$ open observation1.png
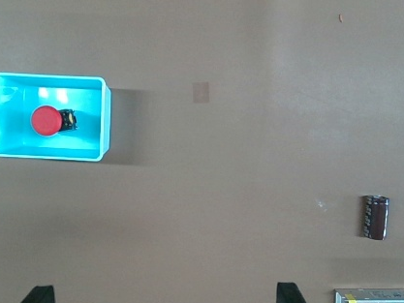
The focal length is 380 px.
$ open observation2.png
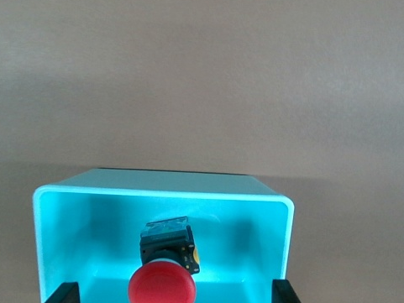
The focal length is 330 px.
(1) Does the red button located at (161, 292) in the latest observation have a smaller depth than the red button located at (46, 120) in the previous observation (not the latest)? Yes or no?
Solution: Yes.
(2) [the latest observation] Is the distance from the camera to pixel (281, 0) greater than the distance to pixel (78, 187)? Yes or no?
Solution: Yes.
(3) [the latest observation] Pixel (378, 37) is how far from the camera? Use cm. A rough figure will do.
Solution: 23
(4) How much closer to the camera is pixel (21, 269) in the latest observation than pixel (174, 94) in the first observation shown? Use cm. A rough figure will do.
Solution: 29
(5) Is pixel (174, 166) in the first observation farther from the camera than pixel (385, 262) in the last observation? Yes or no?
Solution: Yes.
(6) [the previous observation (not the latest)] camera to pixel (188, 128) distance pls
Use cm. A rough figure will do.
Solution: 55
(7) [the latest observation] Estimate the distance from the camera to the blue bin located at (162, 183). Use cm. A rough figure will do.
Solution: 20
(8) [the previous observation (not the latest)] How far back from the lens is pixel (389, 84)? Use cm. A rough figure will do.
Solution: 56
